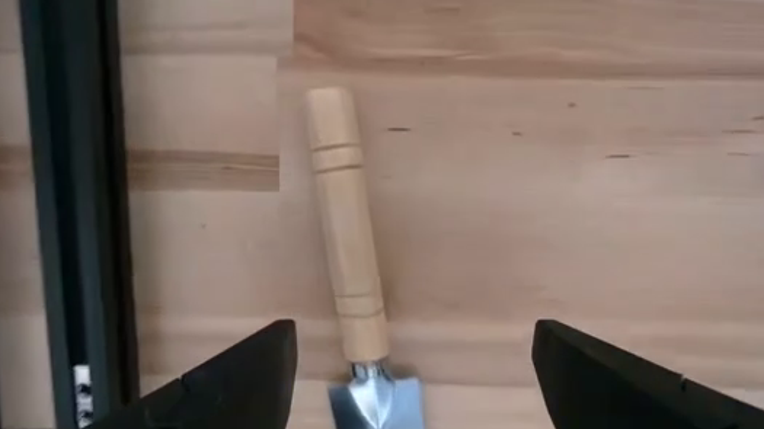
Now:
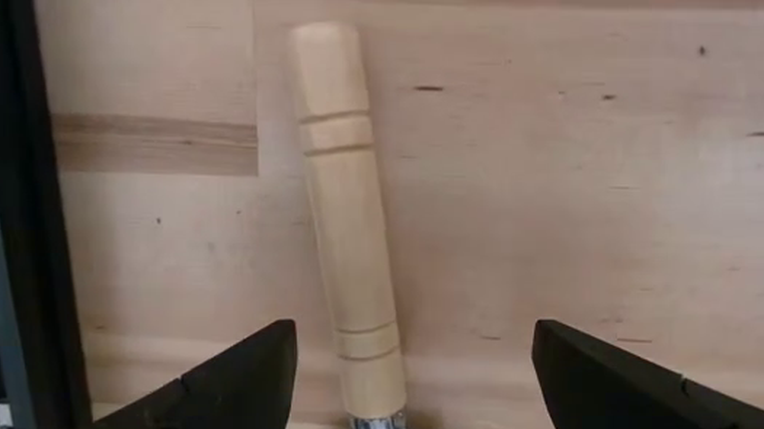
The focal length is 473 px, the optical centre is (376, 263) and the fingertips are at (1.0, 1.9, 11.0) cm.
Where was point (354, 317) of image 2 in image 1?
[350, 286]
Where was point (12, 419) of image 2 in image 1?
[90, 379]
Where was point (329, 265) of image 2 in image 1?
[332, 250]
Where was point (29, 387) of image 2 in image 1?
[106, 355]
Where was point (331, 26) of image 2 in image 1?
[334, 90]
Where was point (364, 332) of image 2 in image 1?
[358, 296]
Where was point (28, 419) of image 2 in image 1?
[102, 380]
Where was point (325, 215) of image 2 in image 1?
[330, 214]
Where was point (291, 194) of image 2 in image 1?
[303, 202]
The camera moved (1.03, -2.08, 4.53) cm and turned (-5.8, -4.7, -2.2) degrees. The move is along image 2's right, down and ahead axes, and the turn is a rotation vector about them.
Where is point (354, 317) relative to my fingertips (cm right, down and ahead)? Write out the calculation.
Same point in image 1: (350, 286)
Lens distortion: small
Corrected for the turn = (350, 286) rotated by (5.8, 4.7, 2.2) degrees = (389, 238)
Disparity in y = 238 − 317 = -79 px
Pixels from centre = 238 − 263 = -25 px
Depth = (focal length × move down − pixels from centre × move ahead) / disparity = (473 × (-2.08) − (-25) × 4.53) / (-79) = (-983.84 − (-113.25)) / (-79) = -870.59 / (-79) = 11.0 cm
Right of the camera = (x − centre x) × depth / focal length = (354 − 376) × 11.0 / 473 = -0.5 cm
Down from the camera = (y − centre y) × depth / focal length = (317 − 263) × 11.0 / 473 = 1.3 cm
From the fingertips = (right, down, depth) − fingertips = (-0.5, 1.3, 11.0) − (1.0, 1.9, 11.0) = (-1.5, -0.6, 0.0) cm
Is that point where the fingertips would close? yes
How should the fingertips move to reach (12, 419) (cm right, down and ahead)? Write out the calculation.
Same point in image 1: (90, 379)
Lens distortion: small
Corrected for the turn = (90, 379) rotated by (5.8, 4.7, 2.2) degrees = (142, 316)
Disparity in x = 142 − 12 = 130 px
Pixels from centre = 142 − 376 = -234 px
Depth = (focal length × move right − pixels from centre × move ahead) / disparity = (473 × 1.03 − (-234) × 4.53) / 130 = (487.19 − (-1060.02)) / 130 = 1547.21 / 130 = 11.9 cm
Right of the camera ≈ -9.3 cm
Down from the camera ≈ 4.0 cm
From the fingertips = (right, down, depth) − fingertips = (-9.3, 4.0, 11.9) − (1.0, 1.9, 11.0) = (-10.3, 2.1, 0.9) cm
Is that point where the fingertips would close? no
